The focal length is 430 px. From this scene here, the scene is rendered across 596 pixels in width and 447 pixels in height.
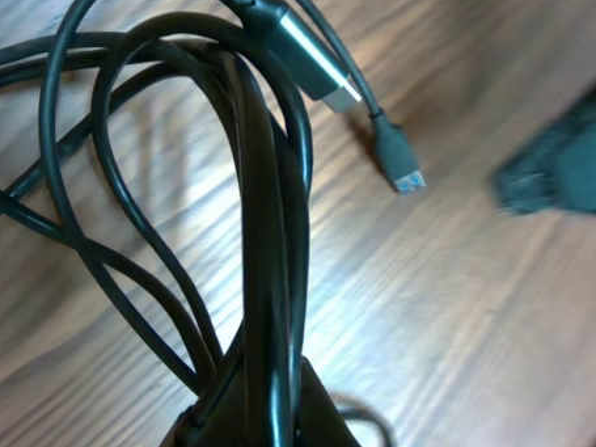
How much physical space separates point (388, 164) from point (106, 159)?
0.121 meters

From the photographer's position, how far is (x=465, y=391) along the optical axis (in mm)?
258

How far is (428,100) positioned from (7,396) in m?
0.215

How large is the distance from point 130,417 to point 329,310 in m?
0.096

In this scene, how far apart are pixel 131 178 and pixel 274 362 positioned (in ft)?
0.380

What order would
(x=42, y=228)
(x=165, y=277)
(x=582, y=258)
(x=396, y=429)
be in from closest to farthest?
1. (x=42, y=228)
2. (x=165, y=277)
3. (x=396, y=429)
4. (x=582, y=258)

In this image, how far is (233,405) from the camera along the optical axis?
2.63 inches

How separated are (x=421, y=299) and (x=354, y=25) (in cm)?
14.0

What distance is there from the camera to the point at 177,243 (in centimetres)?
16.4

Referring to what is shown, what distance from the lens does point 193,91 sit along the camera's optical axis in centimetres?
15.8

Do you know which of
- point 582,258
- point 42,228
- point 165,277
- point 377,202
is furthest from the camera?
point 582,258

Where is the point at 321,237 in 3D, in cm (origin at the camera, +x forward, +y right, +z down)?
(19.4, 1.0, 0.7)

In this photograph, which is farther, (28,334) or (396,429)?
(396,429)

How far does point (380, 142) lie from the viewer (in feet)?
0.640

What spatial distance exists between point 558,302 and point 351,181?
187mm

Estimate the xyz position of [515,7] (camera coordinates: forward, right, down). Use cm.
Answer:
(22.4, 11.3, -11.2)

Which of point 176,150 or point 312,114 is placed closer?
point 176,150

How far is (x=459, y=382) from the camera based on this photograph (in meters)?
0.254

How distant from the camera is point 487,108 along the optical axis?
0.744 ft

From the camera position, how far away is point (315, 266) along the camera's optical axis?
0.640 ft

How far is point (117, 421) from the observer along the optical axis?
0.543 ft

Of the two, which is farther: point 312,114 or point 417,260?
point 417,260

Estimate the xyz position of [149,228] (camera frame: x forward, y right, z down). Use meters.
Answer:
(0.154, -0.054, 0.002)
